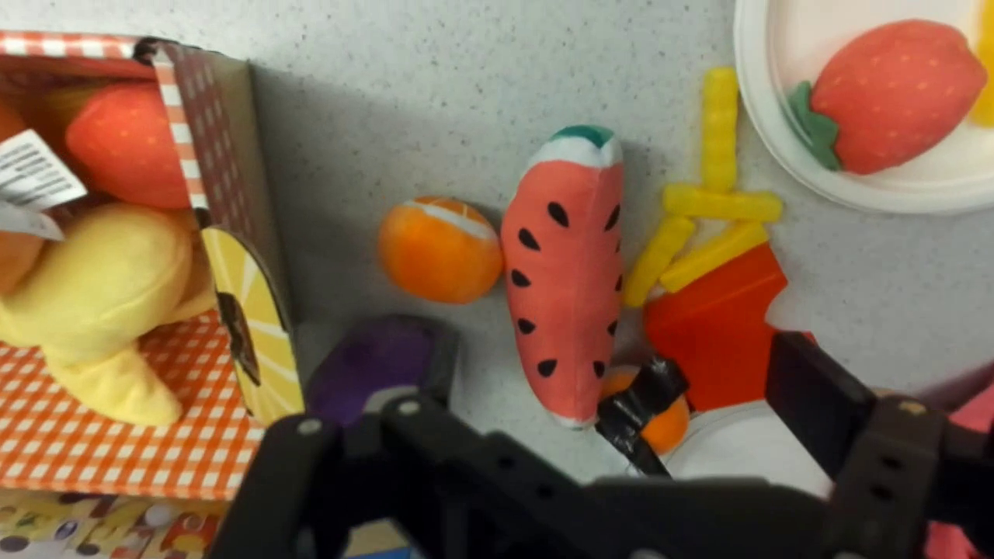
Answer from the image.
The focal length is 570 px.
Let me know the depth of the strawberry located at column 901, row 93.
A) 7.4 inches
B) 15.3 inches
A)
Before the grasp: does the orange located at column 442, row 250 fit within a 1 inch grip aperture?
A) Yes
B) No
B)
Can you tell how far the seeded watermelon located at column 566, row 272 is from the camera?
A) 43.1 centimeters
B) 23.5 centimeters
B)
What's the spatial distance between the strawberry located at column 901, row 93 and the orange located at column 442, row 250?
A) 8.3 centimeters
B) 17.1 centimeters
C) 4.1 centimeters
B)
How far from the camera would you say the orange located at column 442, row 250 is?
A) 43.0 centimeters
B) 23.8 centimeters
B)
